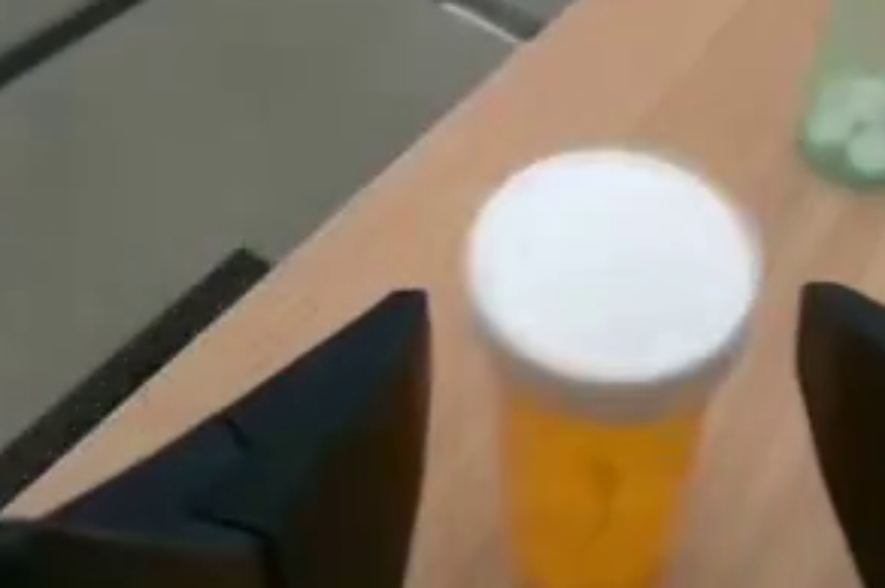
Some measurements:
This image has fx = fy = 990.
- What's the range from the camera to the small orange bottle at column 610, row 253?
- The z-distance from the camera to the small orange bottle at column 610, row 253 is 87 millimetres.
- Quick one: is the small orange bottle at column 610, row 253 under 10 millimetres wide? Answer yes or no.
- no
